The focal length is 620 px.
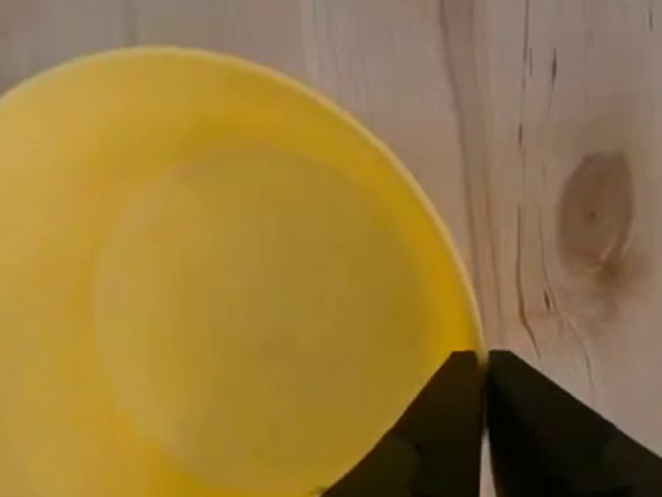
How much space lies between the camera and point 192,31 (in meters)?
0.166

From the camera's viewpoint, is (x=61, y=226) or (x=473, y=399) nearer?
(x=473, y=399)

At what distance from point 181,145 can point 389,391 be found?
0.240 feet

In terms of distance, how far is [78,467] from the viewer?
152 millimetres

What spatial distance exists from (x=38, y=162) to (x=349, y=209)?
66mm

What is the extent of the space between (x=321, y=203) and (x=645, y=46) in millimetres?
82

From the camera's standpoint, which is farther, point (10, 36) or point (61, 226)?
point (10, 36)

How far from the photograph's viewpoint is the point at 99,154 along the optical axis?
0.144 m

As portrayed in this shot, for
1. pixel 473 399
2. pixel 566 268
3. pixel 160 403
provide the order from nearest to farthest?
pixel 473 399
pixel 566 268
pixel 160 403

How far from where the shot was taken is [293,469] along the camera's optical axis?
15.3 cm

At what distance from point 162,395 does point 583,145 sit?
0.395ft

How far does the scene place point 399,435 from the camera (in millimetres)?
71

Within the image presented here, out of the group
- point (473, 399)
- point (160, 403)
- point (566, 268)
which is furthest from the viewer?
point (160, 403)

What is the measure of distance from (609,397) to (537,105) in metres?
0.073

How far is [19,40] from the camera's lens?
0.595 feet

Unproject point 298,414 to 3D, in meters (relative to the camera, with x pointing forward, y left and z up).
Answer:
(0.151, 0.007, -0.040)

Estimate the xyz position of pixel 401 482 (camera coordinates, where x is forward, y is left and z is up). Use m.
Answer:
(0.060, -0.007, -0.023)

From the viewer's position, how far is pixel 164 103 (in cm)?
13.6

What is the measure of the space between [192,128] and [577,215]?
90 millimetres

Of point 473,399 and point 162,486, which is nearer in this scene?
point 473,399

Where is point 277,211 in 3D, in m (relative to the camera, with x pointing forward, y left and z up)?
(0.146, 0.011, 0.008)

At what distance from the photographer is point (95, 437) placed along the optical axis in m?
0.156

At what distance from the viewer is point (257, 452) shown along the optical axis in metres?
0.156
